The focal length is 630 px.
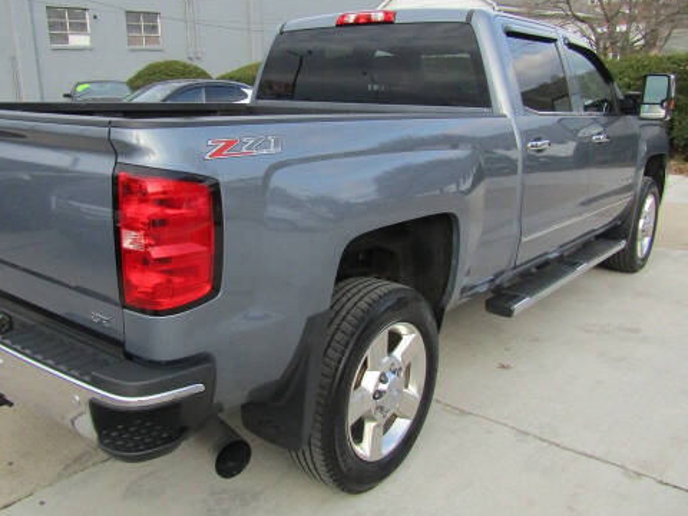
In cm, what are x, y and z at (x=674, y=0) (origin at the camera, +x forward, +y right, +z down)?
(2247, 1154, -901)

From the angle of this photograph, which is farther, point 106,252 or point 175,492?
point 175,492

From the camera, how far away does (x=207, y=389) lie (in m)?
1.85

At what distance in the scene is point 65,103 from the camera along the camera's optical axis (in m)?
3.50

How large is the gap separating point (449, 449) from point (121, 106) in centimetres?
250

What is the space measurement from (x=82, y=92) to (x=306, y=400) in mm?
14650

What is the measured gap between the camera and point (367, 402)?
96.6 inches

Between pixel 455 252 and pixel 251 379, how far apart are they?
1236mm

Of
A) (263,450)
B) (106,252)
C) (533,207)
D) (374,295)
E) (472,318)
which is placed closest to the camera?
(106,252)

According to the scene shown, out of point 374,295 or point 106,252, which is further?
point 374,295

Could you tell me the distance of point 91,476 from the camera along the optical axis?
2.63m

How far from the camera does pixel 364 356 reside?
93.1 inches

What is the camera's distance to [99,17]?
22.8m

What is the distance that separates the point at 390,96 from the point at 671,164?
9.35m

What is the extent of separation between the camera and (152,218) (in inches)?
65.8

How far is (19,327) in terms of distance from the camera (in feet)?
6.82

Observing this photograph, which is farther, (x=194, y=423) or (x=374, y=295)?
(x=374, y=295)

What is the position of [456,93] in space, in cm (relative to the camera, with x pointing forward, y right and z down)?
(335, 59, -87)

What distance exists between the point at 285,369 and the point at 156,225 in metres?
0.70

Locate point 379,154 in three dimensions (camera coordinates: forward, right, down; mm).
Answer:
(2330, 128, -383)

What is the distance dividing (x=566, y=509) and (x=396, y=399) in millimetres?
763

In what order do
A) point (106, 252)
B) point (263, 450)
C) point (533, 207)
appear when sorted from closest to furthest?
point (106, 252) → point (263, 450) → point (533, 207)

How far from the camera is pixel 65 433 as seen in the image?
2919mm
